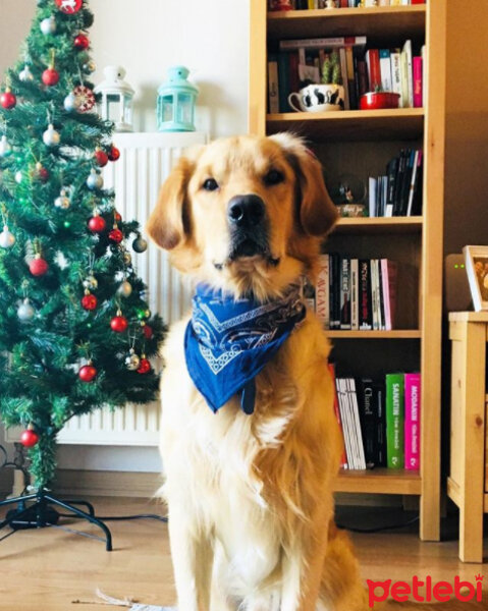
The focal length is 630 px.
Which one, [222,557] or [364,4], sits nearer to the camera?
[222,557]

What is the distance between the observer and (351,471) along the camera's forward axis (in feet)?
6.56

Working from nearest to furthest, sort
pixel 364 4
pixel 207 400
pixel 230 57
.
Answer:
pixel 207 400, pixel 364 4, pixel 230 57

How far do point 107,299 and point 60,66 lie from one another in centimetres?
69

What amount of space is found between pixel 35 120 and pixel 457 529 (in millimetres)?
1795

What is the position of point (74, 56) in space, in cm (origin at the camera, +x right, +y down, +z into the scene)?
(-49, -73, 185)

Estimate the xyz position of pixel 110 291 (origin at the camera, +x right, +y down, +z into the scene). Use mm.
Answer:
(-404, -42, 1921)

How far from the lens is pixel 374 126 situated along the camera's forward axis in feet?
6.79

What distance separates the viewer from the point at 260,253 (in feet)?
3.74

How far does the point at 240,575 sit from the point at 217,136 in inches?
63.9

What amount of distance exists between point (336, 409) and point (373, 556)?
0.46 meters

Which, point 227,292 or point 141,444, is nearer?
point 227,292

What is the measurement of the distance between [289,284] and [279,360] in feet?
0.57

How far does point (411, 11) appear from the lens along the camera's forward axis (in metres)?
1.91

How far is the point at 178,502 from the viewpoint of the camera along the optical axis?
1131mm

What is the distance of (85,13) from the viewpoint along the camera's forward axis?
6.17 ft

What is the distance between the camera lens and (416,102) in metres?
2.01

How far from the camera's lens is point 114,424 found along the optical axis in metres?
2.26

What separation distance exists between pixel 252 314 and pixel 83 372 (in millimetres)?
794

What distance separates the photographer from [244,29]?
7.60 feet

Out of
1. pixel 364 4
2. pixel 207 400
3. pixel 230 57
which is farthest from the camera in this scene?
pixel 230 57

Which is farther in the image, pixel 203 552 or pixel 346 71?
pixel 346 71

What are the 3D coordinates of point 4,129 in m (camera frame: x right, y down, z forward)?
(-0.69, -0.51, 1.84)
